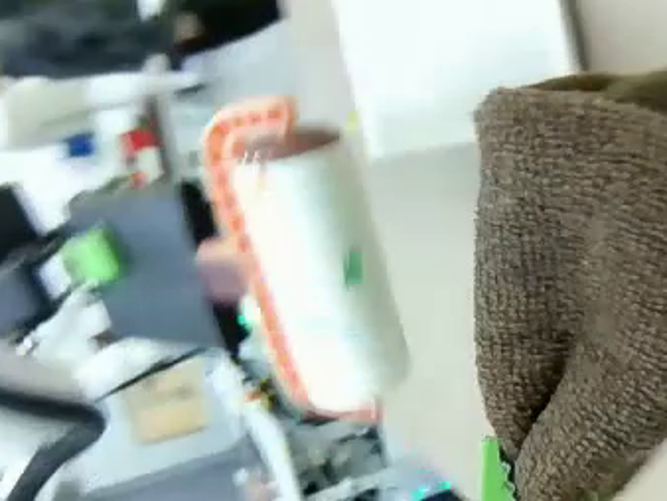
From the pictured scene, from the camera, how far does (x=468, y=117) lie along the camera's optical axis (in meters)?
0.351

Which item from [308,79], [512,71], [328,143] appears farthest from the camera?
[308,79]

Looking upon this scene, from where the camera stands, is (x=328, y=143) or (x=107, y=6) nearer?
(x=328, y=143)

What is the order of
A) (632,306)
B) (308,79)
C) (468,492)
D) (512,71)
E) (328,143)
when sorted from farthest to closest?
(308,79) → (468,492) → (512,71) → (328,143) → (632,306)

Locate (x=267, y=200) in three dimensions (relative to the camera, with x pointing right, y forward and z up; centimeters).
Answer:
(-2.1, 22.3, 1.6)

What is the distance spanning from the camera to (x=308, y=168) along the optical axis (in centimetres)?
22.2

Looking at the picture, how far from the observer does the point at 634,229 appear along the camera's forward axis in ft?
0.306

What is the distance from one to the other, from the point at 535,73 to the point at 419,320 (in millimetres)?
329

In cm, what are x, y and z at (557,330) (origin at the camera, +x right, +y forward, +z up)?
(3.5, 10.7, -1.2)

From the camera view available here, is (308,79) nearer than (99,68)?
Yes

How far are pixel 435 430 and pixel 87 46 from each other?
68.41 inches

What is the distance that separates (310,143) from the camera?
0.745ft

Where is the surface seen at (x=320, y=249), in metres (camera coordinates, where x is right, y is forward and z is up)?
(-0.004, 0.230, 0.000)

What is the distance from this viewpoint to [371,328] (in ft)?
0.807

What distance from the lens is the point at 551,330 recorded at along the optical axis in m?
0.108

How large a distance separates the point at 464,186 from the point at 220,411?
271.1cm

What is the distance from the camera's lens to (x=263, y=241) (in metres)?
0.231

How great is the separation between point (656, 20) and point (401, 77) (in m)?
0.129

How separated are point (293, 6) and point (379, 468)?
6.176ft

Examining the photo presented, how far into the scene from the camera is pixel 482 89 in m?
0.347

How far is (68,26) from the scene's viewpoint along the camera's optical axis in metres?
1.945

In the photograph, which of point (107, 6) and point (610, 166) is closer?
point (610, 166)
